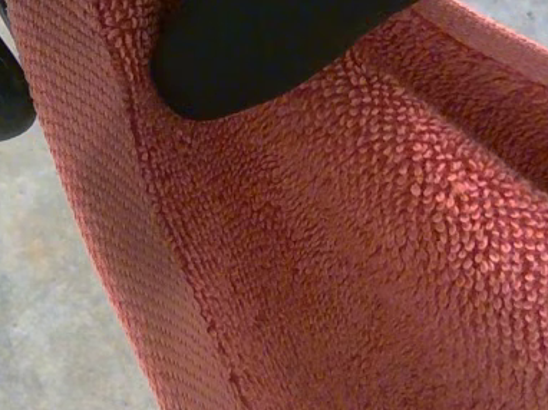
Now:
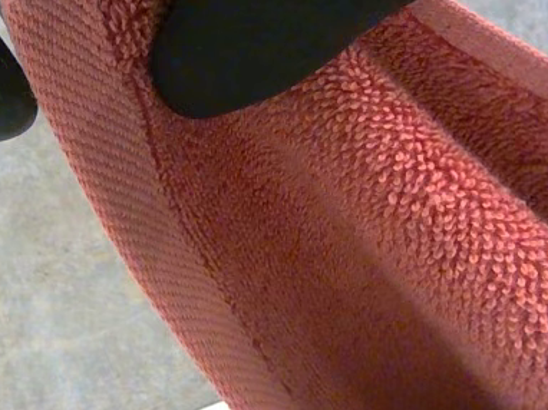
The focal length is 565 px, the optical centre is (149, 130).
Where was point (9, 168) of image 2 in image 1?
[61, 318]
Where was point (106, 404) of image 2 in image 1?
out of view
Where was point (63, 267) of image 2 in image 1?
out of view
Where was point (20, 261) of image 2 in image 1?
out of view
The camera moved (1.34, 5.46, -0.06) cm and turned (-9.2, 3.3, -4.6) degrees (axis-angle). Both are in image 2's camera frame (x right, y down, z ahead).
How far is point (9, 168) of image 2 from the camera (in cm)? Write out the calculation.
Match in image 1: (61, 318)
Lens distortion: small
With the camera's turn undone = (61, 318) rotated by (9.2, -3.3, 4.6) degrees = (20, 215)
Shift in y = 215 - 168 = 47 px
Pixels from centre = 215 - 130 = 85 px
Depth = (focal length × move down - pixels from centre × move ahead) / shift = (565 × 5.46 - 85 × (-0.06)) / 47 = (3084.9 - (-5.1)) / 47 = 3090 / 47 = 65.7 cm
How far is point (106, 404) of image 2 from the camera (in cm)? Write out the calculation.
Match in image 1: out of view, so can't triangulate
Estimated depth ≈ 62.9 cm
